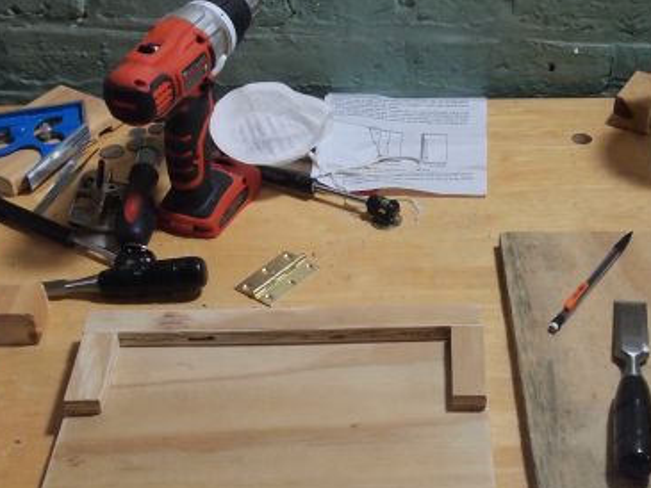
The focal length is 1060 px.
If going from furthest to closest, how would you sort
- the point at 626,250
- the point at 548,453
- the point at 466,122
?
the point at 466,122
the point at 626,250
the point at 548,453

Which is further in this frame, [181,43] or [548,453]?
[181,43]

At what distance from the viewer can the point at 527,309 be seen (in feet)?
3.18

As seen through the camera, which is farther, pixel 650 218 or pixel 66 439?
pixel 650 218

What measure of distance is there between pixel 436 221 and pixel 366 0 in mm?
344

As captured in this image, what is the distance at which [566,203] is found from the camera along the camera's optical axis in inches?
44.9

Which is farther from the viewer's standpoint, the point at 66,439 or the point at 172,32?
the point at 172,32

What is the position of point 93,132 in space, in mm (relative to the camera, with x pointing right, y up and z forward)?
(-267, 128, 1278)

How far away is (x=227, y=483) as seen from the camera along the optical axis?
2.72 feet

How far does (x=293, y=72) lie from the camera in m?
1.40

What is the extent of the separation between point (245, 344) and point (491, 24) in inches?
23.4

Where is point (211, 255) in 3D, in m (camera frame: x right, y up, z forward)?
(-0.12, -0.01, 1.11)

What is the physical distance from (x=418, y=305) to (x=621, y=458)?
0.24 metres

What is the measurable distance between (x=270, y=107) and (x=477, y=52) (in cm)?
29

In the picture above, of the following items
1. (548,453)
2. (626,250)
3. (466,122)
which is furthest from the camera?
(466,122)

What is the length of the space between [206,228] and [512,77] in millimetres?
488

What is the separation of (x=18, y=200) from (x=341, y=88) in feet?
1.43

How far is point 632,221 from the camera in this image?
1.11 meters

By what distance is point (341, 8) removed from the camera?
1.33 meters

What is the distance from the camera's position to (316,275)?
1.07m

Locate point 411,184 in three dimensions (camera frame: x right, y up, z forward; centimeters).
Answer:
(10, 7, 118)

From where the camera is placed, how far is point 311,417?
0.88 meters

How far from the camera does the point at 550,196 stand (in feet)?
3.78
